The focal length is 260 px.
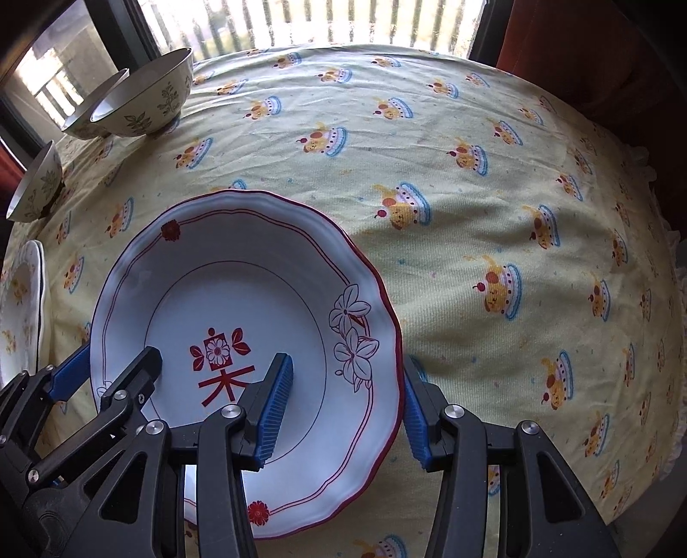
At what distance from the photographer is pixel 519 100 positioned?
0.688 ft

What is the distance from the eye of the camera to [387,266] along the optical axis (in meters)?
0.15

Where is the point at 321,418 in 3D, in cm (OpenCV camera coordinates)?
(-0.9, 5.6, 11.0)

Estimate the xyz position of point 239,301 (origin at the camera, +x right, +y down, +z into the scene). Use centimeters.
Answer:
(-5.4, 0.4, 13.2)

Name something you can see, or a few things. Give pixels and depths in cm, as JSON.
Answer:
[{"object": "tablecloth", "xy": [451, 150], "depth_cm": 17.7}, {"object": "red-rimmed plate", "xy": [241, 266], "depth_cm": 13.1}]

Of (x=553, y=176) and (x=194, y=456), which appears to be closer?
(x=194, y=456)

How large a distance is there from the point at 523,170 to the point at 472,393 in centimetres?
19.2

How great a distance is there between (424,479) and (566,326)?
0.463 feet

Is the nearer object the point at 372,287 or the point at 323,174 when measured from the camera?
the point at 372,287

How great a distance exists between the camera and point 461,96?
7.98 inches

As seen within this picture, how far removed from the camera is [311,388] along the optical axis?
11.8cm

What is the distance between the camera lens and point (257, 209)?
0.12m

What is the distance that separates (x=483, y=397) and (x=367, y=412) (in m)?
0.08

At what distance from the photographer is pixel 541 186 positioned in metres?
0.17

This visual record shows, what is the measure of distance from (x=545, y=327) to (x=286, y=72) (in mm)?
343

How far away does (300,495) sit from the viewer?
0.09m

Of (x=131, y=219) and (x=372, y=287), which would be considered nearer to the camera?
(x=372, y=287)

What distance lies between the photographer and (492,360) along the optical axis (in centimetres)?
13.3
